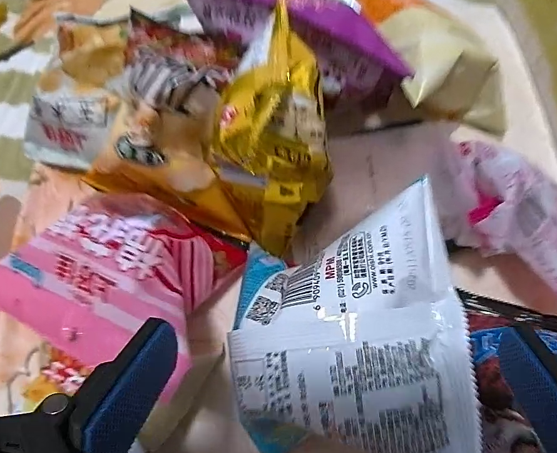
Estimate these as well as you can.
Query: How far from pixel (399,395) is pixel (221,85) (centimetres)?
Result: 15.6
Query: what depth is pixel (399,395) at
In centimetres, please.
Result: 11.0
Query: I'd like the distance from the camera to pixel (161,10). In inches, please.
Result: 24.9
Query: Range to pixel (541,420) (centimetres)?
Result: 6.6
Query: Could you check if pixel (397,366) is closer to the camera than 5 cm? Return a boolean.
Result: False
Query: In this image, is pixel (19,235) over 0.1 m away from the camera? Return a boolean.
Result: True
